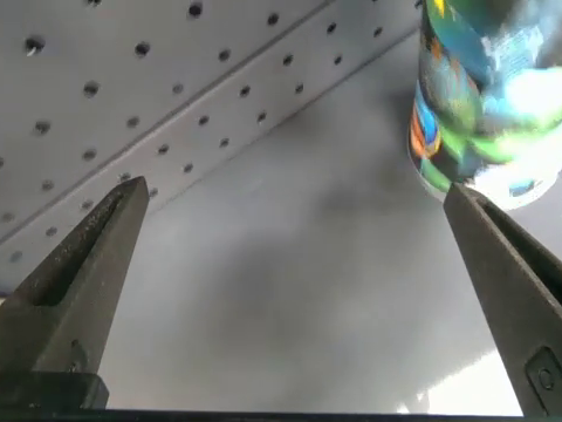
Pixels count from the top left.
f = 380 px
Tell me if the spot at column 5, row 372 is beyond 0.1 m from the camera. No
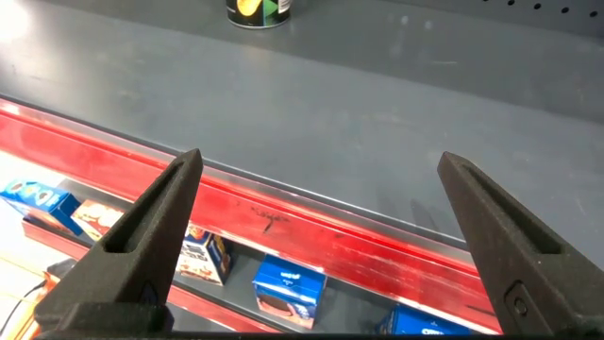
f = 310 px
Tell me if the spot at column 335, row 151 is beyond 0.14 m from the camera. Yes
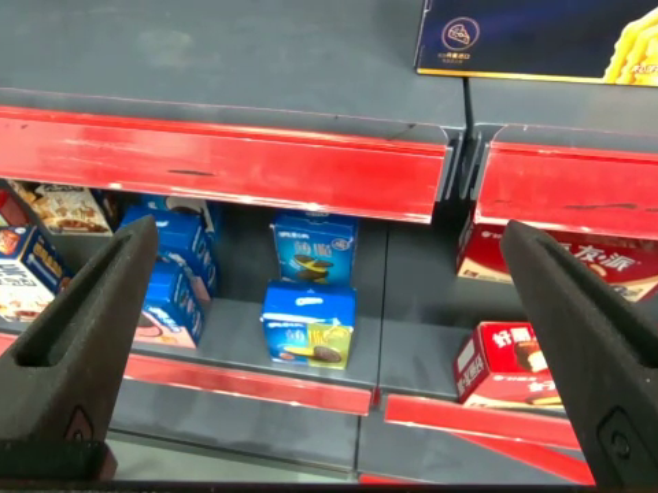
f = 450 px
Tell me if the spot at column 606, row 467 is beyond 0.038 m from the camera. Yes
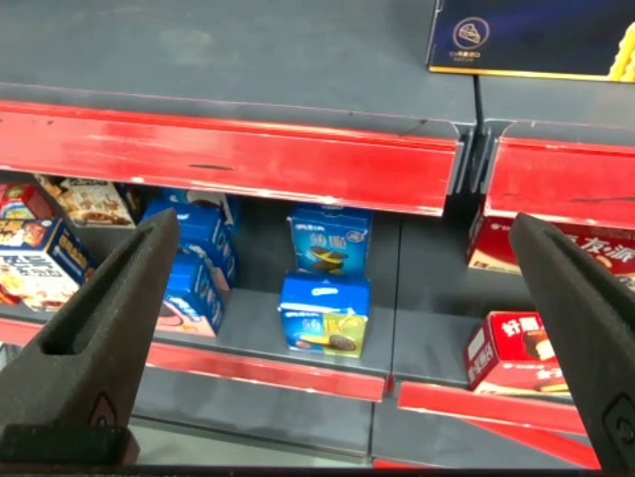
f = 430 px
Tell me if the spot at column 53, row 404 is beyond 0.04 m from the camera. Yes
